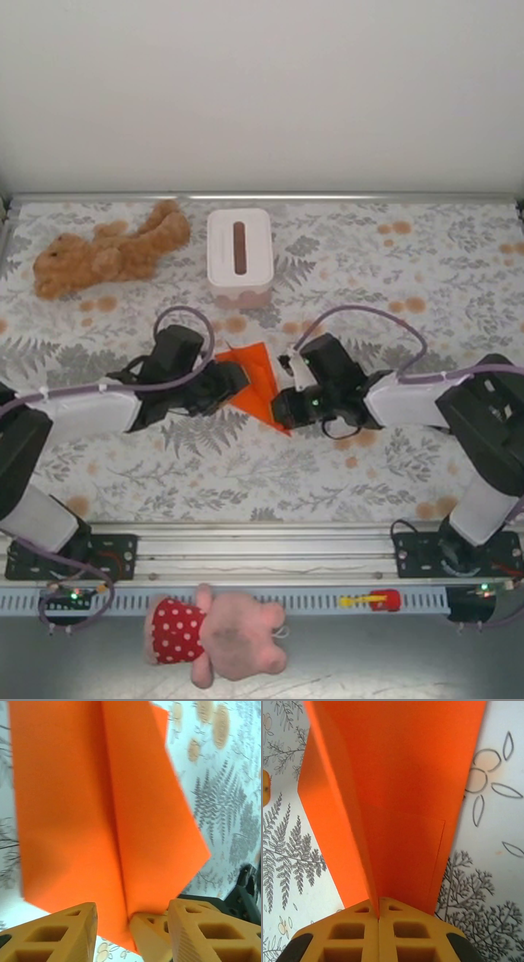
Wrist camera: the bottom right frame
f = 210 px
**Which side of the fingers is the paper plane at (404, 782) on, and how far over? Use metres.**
0.011 right

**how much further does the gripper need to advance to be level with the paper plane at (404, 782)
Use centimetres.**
2.2

